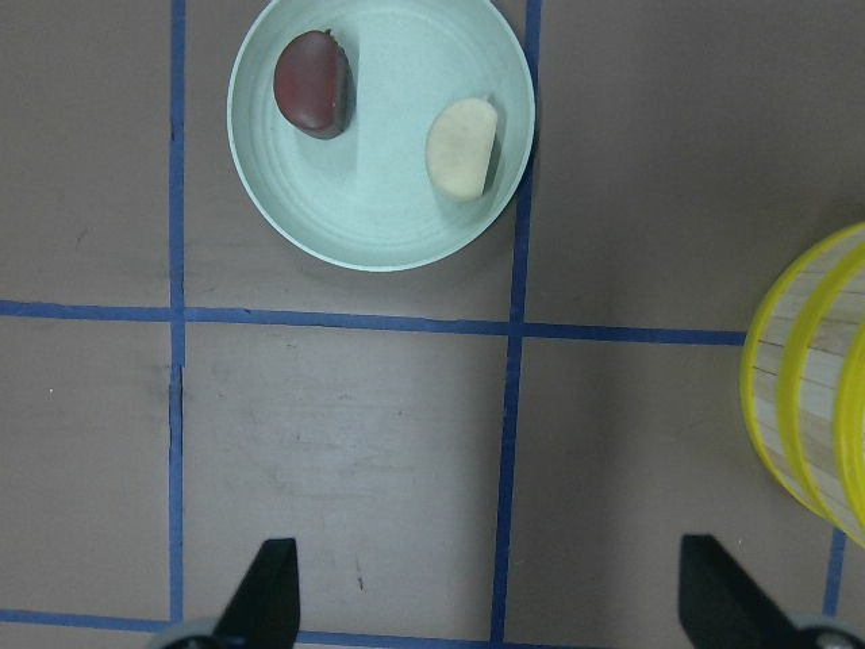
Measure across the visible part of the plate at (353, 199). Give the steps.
True span ≈ 19.7 cm
Edges: (229, 135), (533, 135)
Span in pixels = 533 - 229 = 304 px
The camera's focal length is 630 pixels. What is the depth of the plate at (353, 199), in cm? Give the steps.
Depth = focal length × true span / span in pixels = 630 × 19.7 / 304 = 40.8 cm
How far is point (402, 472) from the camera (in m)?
0.450
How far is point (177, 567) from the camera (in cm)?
46.3
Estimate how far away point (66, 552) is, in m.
0.465
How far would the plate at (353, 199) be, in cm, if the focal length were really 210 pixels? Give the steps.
Depth = focal length × true span / span in pixels = 210 × 19.7 / 304 = 13.6 cm
